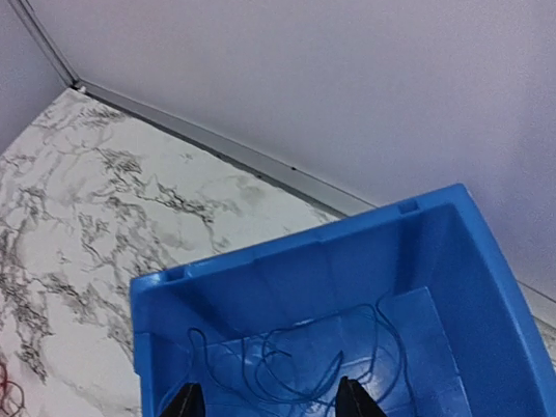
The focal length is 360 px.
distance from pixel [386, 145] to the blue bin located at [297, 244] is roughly 11 cm
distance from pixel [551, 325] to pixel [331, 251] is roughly 21 cm
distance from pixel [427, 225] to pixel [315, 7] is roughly 15 cm
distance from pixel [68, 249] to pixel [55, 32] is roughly 48 cm
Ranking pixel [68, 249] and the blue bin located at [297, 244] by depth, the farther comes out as pixel [68, 249].
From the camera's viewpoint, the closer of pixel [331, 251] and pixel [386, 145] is pixel [331, 251].
